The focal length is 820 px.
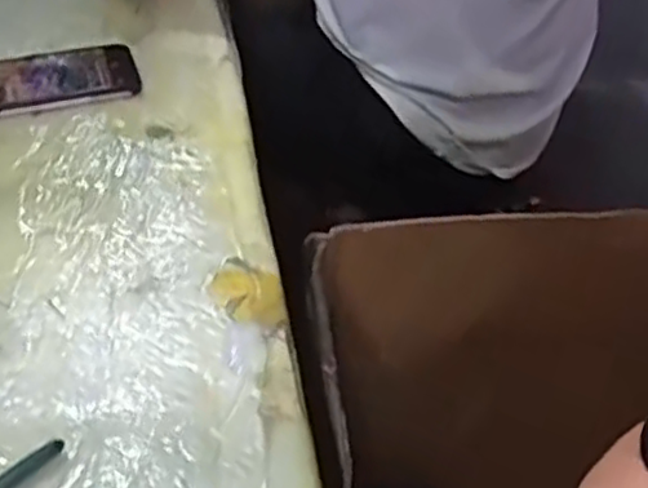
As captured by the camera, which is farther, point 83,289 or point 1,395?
point 83,289

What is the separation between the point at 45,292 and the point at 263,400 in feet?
0.520

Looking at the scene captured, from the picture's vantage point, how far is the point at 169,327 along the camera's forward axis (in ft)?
1.558

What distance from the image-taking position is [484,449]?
929 millimetres

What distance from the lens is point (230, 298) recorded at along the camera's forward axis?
0.495 meters

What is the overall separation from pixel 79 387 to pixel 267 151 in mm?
626

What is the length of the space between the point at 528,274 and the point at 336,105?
0.979 feet

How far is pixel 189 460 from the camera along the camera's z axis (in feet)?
1.332

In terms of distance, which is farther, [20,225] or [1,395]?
[20,225]

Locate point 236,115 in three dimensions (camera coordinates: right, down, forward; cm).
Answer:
(-7.0, -10.4, 65.9)

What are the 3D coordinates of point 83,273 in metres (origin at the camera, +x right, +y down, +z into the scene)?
(-0.152, 0.018, 0.509)

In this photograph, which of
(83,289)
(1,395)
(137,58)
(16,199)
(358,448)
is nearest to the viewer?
(1,395)

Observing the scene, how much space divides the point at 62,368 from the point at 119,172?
0.593ft

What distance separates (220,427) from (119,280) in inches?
5.17

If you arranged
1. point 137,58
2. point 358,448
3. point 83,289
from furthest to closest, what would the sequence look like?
point 358,448, point 137,58, point 83,289

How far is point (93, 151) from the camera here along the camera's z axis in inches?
23.63

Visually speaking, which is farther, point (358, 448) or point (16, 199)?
point (358, 448)

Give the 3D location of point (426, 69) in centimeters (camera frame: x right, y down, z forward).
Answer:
(11.5, -19.6, 92.8)

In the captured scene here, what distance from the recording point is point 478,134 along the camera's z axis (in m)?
0.922

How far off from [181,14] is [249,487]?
521mm

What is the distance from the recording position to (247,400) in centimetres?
43.7

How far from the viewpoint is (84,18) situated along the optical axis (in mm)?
773

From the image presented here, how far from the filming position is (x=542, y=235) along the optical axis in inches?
31.98
